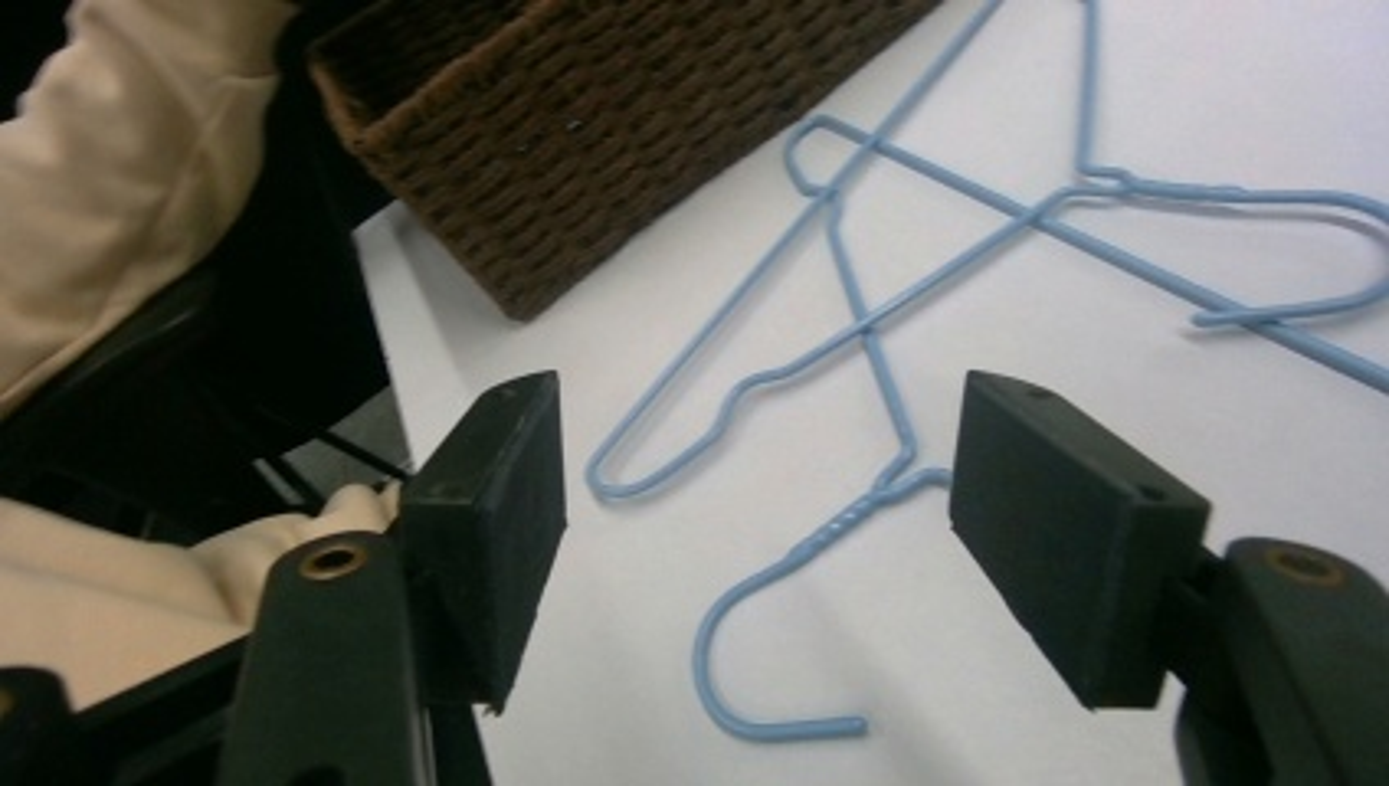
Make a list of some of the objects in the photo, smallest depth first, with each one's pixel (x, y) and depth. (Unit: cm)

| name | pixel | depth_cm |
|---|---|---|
| blue wire hanger | [899, 479] | 23.2 |
| brown wicker basket | [535, 139] | 33.6 |

